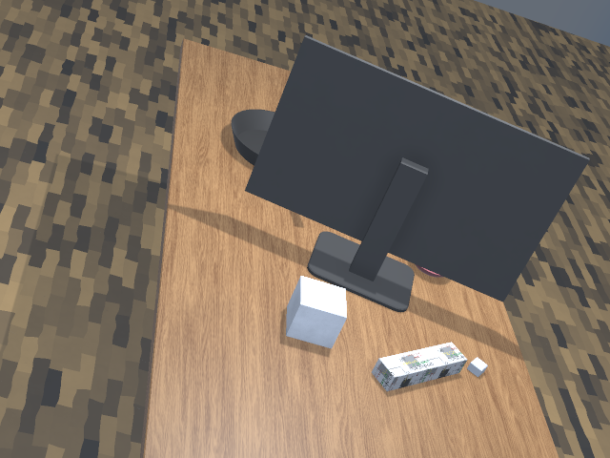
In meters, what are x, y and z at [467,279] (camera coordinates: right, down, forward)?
(0.329, 0.101, 1.963)

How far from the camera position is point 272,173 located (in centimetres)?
193.2

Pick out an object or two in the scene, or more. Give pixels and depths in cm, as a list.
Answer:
- block (477,366): 185.5 cm
- monitor (406,179): 185.2 cm

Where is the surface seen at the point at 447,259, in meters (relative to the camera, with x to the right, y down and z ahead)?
(0.286, 0.060, 1.949)

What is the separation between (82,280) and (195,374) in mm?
1323

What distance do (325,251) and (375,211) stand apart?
0.487 ft

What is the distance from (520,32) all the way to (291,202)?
4698 millimetres

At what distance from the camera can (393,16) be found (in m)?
5.643

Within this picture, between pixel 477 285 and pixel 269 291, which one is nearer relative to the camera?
pixel 269 291

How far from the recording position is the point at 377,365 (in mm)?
1743

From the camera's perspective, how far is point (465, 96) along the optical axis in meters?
5.039

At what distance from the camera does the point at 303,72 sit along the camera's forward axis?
71.46 inches

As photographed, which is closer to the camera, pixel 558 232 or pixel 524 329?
pixel 524 329

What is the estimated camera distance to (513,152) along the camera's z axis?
1.810 m

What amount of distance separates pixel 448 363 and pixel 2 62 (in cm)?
248.9

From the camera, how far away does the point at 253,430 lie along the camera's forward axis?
153.8 centimetres

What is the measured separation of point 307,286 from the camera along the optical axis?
1.764 m

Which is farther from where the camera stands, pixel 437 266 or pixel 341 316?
pixel 437 266
